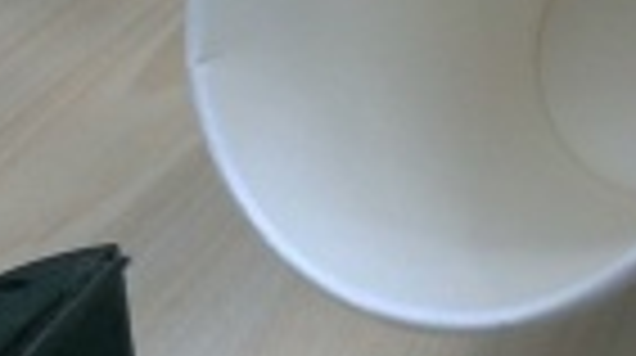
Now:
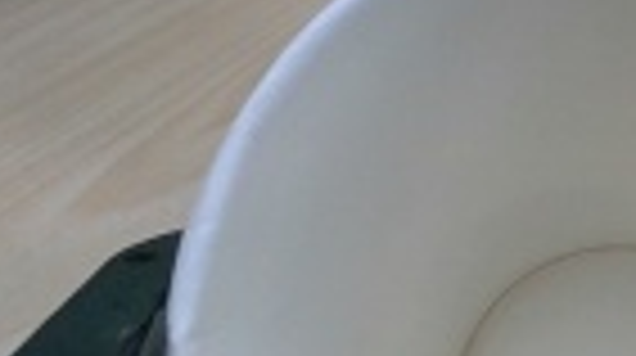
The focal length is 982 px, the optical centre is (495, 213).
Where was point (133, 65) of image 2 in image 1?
out of view
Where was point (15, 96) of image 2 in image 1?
out of view
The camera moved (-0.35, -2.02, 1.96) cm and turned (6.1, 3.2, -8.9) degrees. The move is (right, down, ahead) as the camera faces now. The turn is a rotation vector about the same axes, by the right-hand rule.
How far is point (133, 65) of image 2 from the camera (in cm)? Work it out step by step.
In image 1: out of view, so can't triangulate
Estimated depth ≈ 28.0 cm
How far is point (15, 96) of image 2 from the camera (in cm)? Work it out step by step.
In image 1: out of view, so can't triangulate
Estimated depth ≈ 25.6 cm
